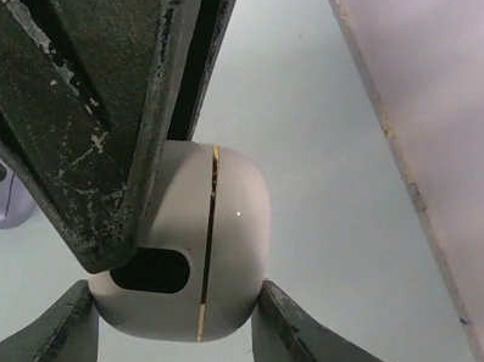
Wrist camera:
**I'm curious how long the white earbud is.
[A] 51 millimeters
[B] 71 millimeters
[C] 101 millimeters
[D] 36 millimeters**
[A] 51 millimeters

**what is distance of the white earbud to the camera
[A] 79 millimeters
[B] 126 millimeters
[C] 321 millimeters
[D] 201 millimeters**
[B] 126 millimeters

